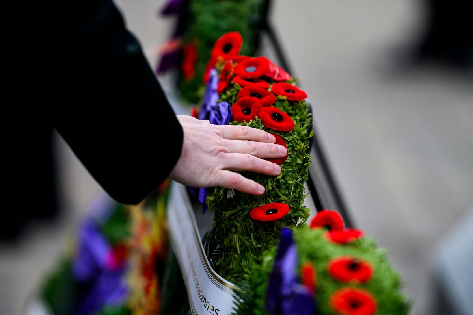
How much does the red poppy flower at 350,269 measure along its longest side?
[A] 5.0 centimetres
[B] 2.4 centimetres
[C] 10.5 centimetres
[A]
